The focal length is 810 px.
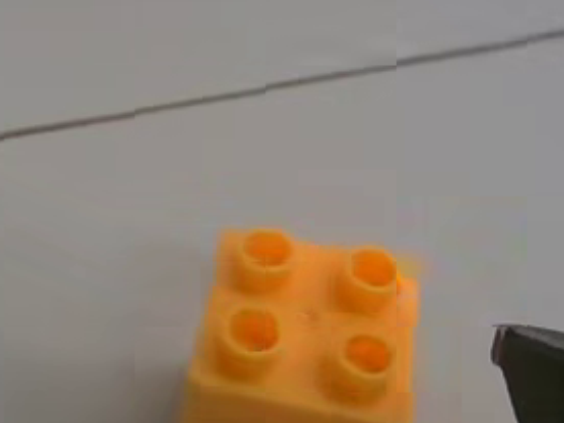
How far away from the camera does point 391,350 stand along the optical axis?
110 mm

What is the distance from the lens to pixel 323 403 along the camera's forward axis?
10.5 centimetres

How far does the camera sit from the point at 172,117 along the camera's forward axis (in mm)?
191

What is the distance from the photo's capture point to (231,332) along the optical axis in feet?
0.36

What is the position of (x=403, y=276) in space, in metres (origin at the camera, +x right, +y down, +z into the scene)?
(0.017, 0.010, 0.120)

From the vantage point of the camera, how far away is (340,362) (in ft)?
0.35

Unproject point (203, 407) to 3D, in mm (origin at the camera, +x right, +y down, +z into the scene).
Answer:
(-10, 26, 107)

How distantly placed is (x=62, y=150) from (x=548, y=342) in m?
0.12

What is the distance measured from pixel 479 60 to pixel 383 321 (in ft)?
0.42

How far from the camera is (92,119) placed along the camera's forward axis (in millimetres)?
187

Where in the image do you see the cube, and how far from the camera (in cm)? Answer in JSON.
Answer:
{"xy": [297, 383], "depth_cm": 10.6}

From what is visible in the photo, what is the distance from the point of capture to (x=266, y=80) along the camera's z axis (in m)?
0.21

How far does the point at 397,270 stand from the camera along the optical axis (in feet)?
0.39
